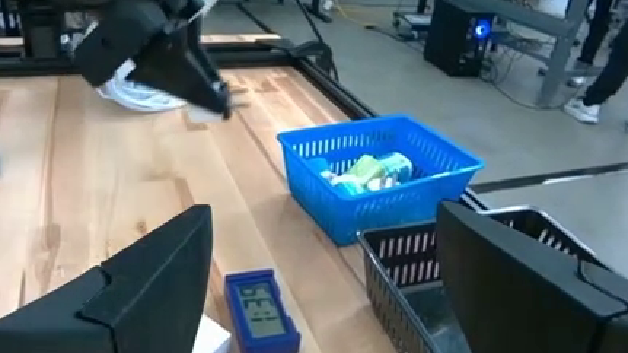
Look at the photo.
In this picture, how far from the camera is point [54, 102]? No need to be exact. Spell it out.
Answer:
fifty-seven centimetres
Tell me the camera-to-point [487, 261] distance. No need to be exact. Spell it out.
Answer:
nine centimetres
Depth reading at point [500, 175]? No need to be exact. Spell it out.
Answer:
two hundred thirty centimetres
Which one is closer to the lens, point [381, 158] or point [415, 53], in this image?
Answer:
point [381, 158]
